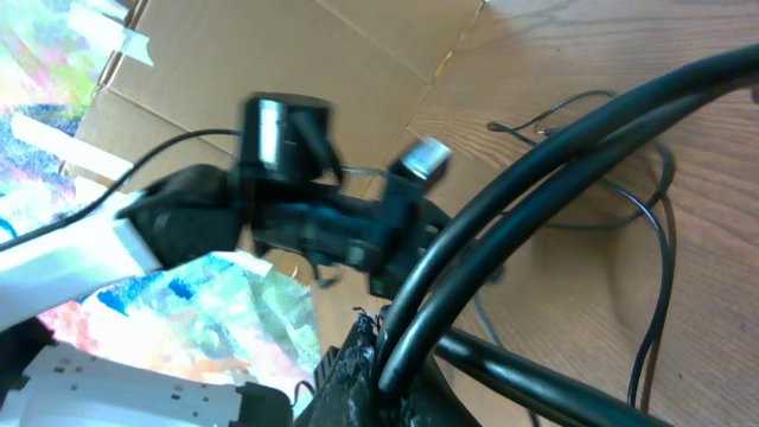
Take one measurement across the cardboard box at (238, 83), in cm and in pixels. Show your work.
True span ≈ 70.8 cm
Opposite edges: (101, 83), (431, 83)
Span in pixels = 431 - 101 = 330 px
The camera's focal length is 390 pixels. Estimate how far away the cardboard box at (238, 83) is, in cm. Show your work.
Depth = focal length × true span / span in pixels = 390 × 70.8 / 330 = 83.7 cm
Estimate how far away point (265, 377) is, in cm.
109.8
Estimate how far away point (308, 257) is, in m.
0.309
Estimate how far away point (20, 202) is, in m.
0.816
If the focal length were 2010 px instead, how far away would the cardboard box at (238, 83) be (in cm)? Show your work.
Depth = focal length × true span / span in pixels = 2010 × 70.8 / 330 = 431.2 cm
